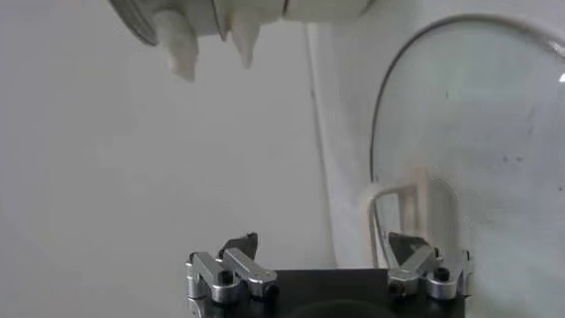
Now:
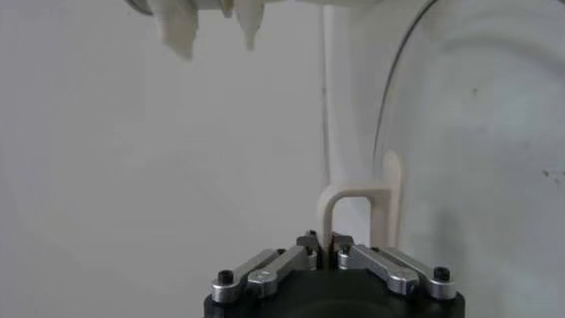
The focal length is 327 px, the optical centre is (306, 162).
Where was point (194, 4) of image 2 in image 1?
[194, 32]
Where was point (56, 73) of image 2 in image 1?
[60, 101]
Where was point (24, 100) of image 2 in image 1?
[31, 129]
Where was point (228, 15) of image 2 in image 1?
[225, 38]
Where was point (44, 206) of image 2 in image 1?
[56, 228]
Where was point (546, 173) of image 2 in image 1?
[505, 160]
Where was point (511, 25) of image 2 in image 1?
[470, 40]
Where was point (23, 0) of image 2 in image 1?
[24, 34]
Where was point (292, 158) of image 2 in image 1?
[290, 162]
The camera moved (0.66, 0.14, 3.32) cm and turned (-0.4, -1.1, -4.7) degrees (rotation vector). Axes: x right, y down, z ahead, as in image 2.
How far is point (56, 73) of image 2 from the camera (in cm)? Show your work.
In image 1: (60, 101)
Lens distortion: small
Corrected for the turn = (60, 101) rotated by (0.4, 1.1, 4.7) degrees = (75, 80)
Parallax in x = 75 - 56 = 19 px
Pixels from centre = 75 - 306 = -231 px
Depth = (focal length × move right - pixels from centre × move ahead) / parallax = (327 × 0.66 - (-231) × 3.32) / 19 = (215.82 - (-766.92)) / 19 = 982.74 / 19 = 51.7 cm
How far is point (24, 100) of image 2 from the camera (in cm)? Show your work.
In image 1: (31, 129)
Lens distortion: small
Corrected for the turn = (31, 129) rotated by (0.4, 1.1, 4.7) degrees = (45, 105)
Parallax in x = 45 - 24 = 21 px
Pixels from centre = 45 - 306 = -261 px
Depth = (focal length × move right - pixels from centre × move ahead) / parallax = (327 × 0.66 - (-261) × 3.32) / 21 = (215.82 - (-866.52)) / 21 = 1082.34 / 21 = 51.5 cm
